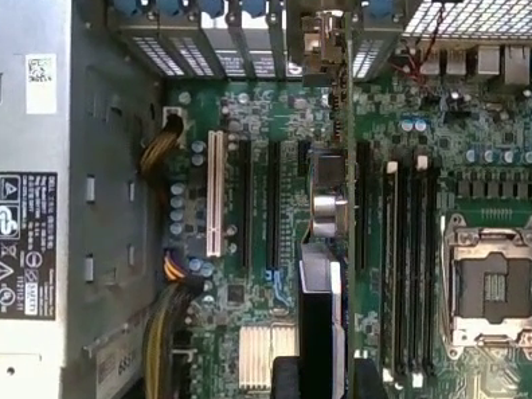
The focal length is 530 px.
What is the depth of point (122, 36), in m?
0.278
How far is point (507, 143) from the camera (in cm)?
36.9
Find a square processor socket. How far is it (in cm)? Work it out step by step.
Position in the image: (496, 266)
Edges: (494, 345), (496, 228)
Size in the image = √((496 − 494)² + (345 − 228)²) = 117 px
Physical size ≈ 8.2 cm
Distance = focal length × physical size / size in the image = 530 × 8.2 / 117 = 37.1 cm
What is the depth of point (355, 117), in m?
0.370
